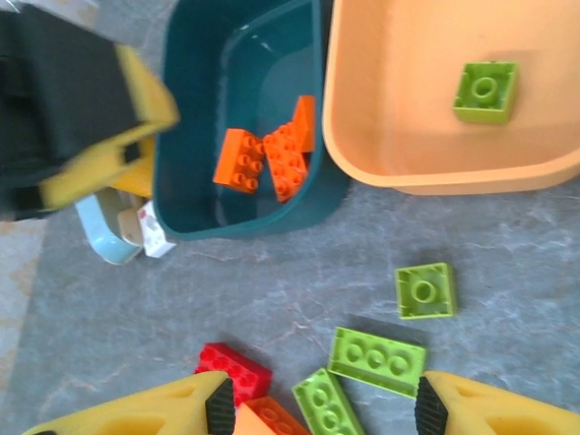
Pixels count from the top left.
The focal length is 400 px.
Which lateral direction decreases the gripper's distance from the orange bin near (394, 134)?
right
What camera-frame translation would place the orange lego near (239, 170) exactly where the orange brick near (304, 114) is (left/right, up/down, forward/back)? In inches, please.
2.2 right, 1.5 up and 1.1 back
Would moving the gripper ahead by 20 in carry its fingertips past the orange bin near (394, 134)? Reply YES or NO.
YES
